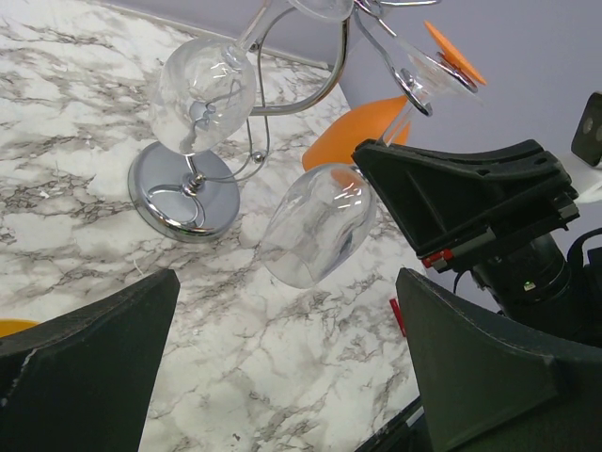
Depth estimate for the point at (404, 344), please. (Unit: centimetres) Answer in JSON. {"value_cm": 64.4}
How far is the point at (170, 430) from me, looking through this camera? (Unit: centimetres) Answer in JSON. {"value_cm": 36.5}
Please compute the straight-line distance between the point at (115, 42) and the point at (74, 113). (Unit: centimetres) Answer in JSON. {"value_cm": 15.3}
